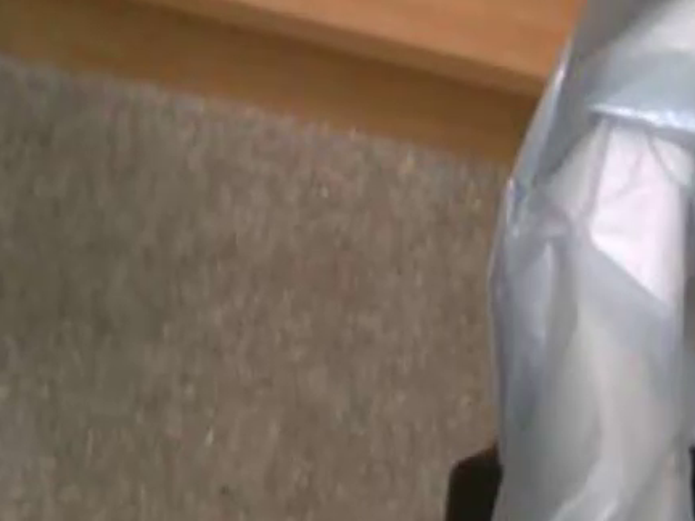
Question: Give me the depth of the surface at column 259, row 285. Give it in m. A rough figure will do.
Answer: It's roughly 0.41 m from the lens.

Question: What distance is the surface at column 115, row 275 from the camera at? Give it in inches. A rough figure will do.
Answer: That's 16 in.

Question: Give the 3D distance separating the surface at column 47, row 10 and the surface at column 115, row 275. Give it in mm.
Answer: Around 106 mm, point to point.

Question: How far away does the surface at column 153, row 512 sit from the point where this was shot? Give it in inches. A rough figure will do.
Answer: Its depth is about 14 in.

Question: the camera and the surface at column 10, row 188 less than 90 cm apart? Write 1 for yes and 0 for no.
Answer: 1

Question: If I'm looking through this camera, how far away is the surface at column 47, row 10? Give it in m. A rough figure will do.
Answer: Estimated at 0.43 m.

